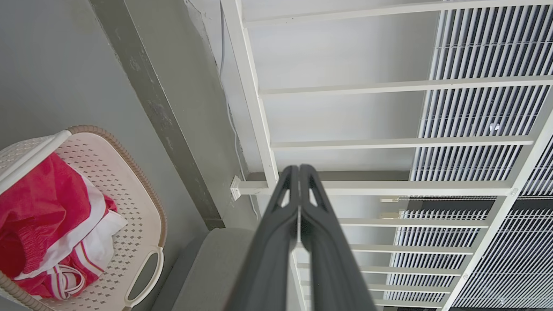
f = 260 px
I'd like to know the distance between pixel [75, 123] and the white railing near [250, 82]. Roughly is fine.

16 inches

Please estimate how far pixel [509, 250] lies from pixel [316, 98]. Roughly is fine.

44 inches

So how much further back is pixel [215, 30] than the white railing near [250, 82], then? Roughly is fine.

6 inches

For this image, determine the depth of pixel [118, 54]. Roughly is fine.

23 inches

